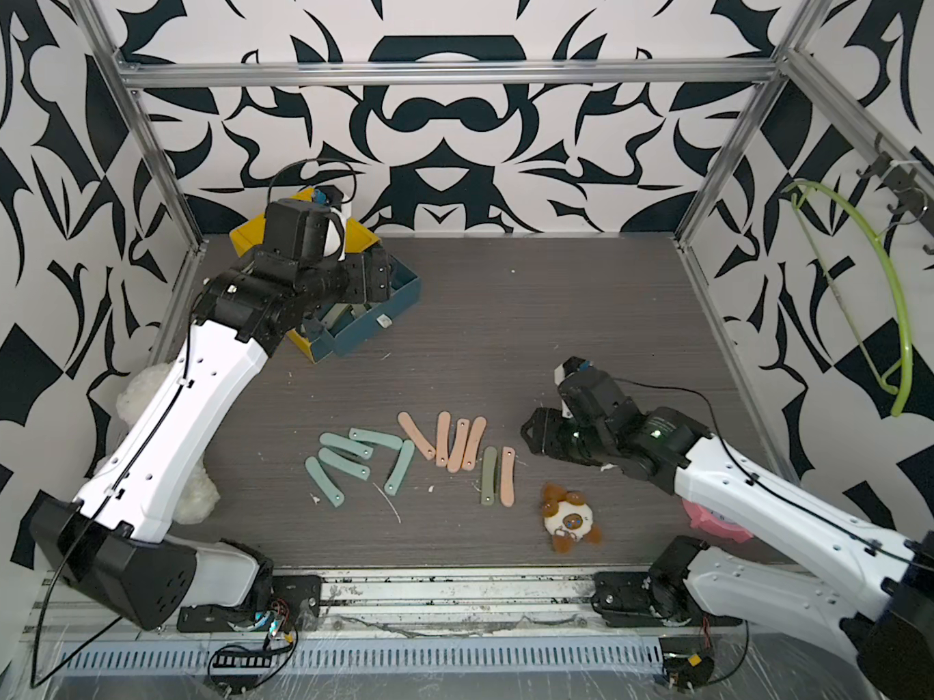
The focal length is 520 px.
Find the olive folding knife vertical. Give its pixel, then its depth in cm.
(488, 494), 85.3 cm
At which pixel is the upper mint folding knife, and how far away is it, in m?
(328, 440), 0.907 m
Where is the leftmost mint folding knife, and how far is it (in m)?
(336, 497), 0.847 m
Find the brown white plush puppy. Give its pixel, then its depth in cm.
(568, 518), 79.9 cm
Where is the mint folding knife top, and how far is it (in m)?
(393, 443), 0.908 m
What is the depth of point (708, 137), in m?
1.062
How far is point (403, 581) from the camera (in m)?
0.785
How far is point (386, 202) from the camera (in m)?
1.194
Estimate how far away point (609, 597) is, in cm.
75.5
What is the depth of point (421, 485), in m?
0.868
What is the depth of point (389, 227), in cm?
125.6
